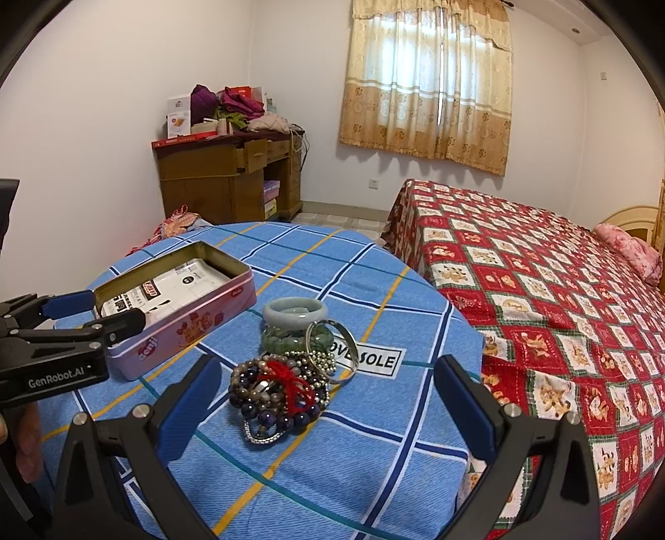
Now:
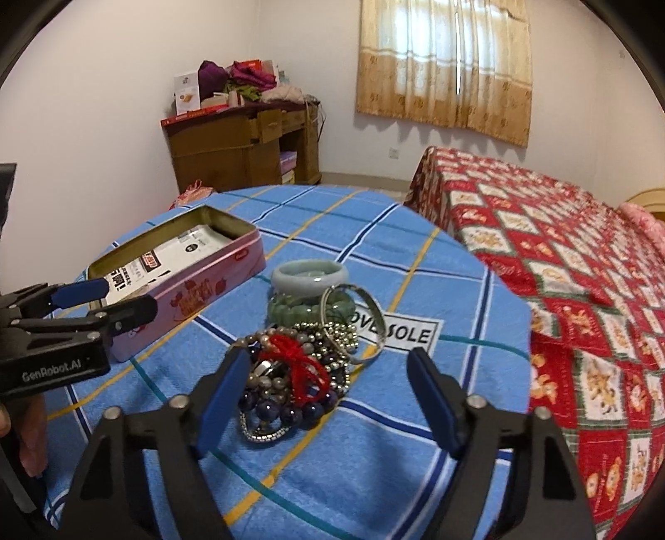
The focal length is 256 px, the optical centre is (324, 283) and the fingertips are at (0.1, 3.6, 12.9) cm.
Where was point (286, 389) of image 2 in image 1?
[280, 402]
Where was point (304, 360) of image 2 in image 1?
[295, 380]
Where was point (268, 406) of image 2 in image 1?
[267, 415]
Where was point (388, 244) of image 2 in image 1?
[362, 283]
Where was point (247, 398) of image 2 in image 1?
[251, 409]
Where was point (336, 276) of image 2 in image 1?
[318, 313]
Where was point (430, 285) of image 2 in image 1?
[397, 320]
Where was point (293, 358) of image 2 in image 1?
[286, 378]
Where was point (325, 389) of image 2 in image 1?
[310, 402]
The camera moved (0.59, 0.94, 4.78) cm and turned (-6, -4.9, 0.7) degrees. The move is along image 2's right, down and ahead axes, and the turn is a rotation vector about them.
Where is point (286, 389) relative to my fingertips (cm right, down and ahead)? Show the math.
In image 1: (280, 402)
Lens distortion: too large to triangulate
Estimated depth: about 13.9 cm
Right of the camera: about -2.2 cm
Down from the camera: about 6.2 cm
Offset = (right, down, depth) - fingertips = (-2.2, 6.2, 13.9) - (0.1, 3.6, 12.9) = (-2.3, 2.6, 1.0) cm
Between the fingers? no
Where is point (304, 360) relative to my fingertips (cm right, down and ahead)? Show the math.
In image 1: (295, 380)
Lens distortion: too large to triangulate
Estimated depth: about 14.1 cm
Right of the camera: about -1.1 cm
Down from the camera: about 4.4 cm
Offset = (right, down, depth) - fingertips = (-1.1, 4.4, 14.1) - (0.1, 3.6, 12.9) = (-1.2, 0.8, 1.2) cm
Between the fingers? maybe
